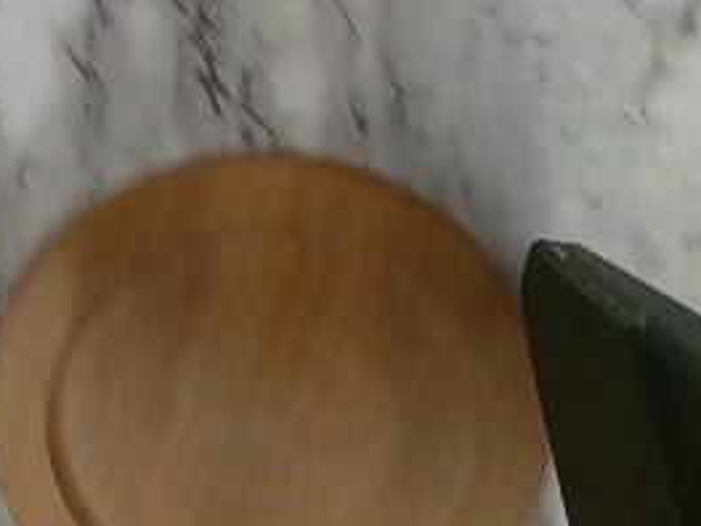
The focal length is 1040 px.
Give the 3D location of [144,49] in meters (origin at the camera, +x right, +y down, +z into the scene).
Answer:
(-0.031, -0.032, 0.152)

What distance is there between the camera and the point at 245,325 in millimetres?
161

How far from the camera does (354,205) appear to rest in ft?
0.52

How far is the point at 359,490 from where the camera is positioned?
17.2 centimetres

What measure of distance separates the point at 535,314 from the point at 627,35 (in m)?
0.04

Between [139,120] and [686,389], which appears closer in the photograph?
[686,389]

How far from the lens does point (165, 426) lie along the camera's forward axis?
16.7 cm

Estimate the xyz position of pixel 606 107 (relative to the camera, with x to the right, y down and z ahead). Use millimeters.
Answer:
(38, -23, 156)

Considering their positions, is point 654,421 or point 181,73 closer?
point 654,421

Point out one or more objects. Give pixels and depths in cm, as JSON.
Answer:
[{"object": "light brown coaster", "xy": [264, 405], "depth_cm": 16.6}]

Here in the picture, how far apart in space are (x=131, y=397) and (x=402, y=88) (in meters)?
0.06

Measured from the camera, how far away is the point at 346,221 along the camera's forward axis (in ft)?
0.52

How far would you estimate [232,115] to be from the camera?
15.6cm

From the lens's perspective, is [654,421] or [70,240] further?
[70,240]

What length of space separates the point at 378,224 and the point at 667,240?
45 millimetres

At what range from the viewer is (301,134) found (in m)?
0.16

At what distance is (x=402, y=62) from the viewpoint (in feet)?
0.50

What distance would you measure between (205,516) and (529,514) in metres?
0.05
